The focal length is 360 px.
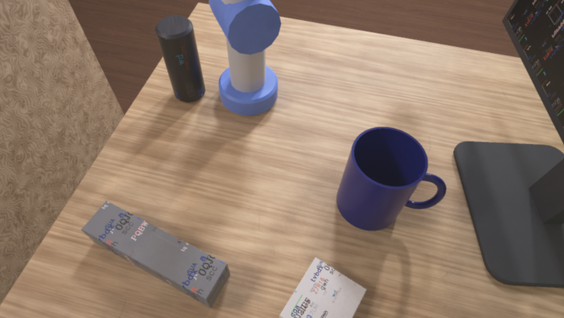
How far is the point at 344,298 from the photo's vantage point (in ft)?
1.348

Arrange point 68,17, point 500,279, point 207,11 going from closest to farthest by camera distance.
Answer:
point 500,279 < point 207,11 < point 68,17

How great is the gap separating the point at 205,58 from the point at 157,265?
40.5 cm

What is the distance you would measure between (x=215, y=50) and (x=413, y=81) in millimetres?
370

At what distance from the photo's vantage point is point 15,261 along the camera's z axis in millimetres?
880

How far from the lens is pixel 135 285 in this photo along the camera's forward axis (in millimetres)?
438

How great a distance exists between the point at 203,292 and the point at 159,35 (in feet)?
1.137

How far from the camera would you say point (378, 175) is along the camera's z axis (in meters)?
0.524

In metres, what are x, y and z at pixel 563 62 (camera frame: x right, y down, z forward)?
(0.351, -0.120, 0.458)

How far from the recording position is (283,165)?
0.544m

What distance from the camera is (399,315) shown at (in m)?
0.429

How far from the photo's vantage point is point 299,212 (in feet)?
1.644

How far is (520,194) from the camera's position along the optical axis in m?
0.517

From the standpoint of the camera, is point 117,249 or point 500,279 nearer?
point 117,249

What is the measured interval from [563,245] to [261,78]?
47.4cm

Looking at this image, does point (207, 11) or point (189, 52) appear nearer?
point (189, 52)

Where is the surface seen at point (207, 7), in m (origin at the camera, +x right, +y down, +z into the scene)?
(-0.158, -0.318, 0.764)

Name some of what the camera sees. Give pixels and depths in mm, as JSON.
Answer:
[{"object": "mug", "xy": [386, 167], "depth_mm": 503}, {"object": "box", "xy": [322, 300], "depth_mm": 409}, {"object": "can", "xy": [181, 57], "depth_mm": 529}]
